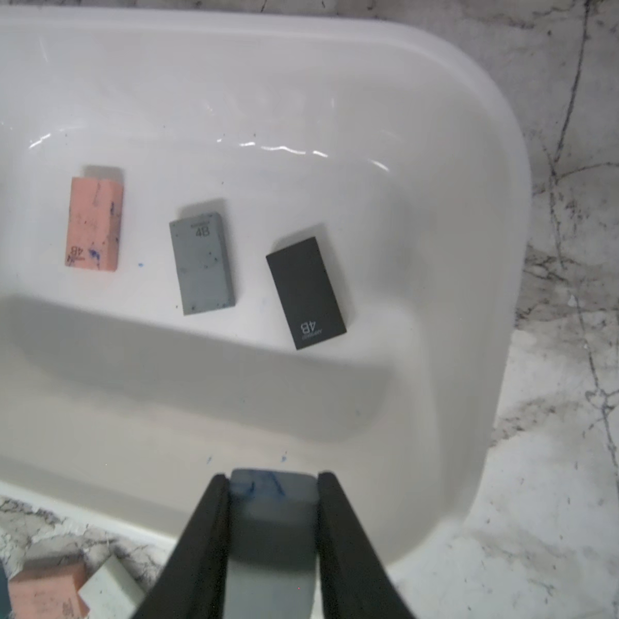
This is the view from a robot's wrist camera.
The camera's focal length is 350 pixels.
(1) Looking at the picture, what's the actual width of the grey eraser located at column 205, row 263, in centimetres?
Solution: 2.6 centimetres.
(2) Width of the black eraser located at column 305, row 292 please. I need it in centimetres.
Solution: 2.4 centimetres.
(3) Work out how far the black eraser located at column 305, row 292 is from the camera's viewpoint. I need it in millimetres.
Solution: 160 millimetres.
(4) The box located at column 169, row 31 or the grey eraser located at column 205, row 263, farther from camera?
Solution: The grey eraser.
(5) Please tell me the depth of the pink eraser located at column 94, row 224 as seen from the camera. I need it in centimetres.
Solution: 17.7 centimetres.
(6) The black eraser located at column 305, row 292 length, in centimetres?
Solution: 4.4 centimetres.
